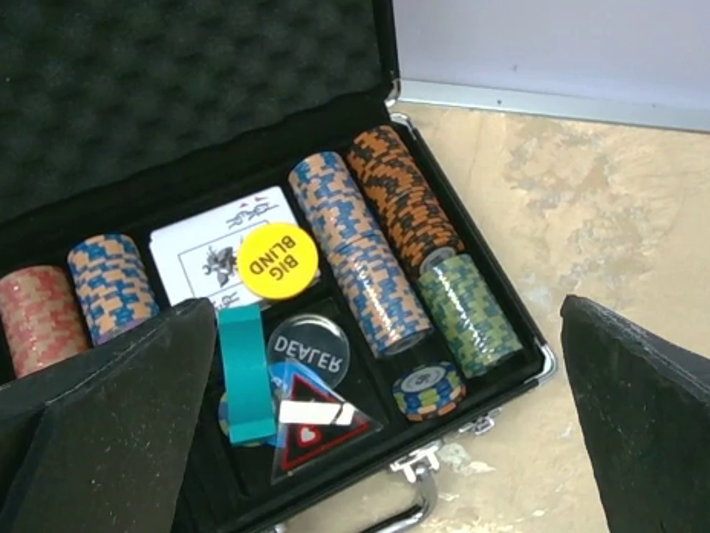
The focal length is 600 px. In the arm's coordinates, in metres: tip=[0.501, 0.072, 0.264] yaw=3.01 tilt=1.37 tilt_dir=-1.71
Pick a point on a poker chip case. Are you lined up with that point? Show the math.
Poker chip case: pixel (129, 42)
Where the gripper would land if it went straight down: (367, 447)
Offset right in the image ≈ -0.138 m
Offset up in the image ≈ 0.196 m
Image right, in the arm's axes = (cos(yaw), sin(yaw)) = (cos(3.01), sin(3.01)) = (-0.991, 0.131)
Image up, in the arm's axes = (-sin(yaw), cos(yaw)) = (-0.131, -0.991)
Move = offset right × image right + offset up × image up = -0.138 × (-0.991, 0.131) + 0.196 × (-0.131, -0.991) = (0.111, -0.212) m
Target = tip + move = (0.501, 0.072) + (0.111, -0.212) = (0.612, -0.140) m
Distance to move = √(0.111² + (-0.212)²) = 0.239 m
Lined up (within 0.02 m)? 0.239 ≥ 0.02, so no
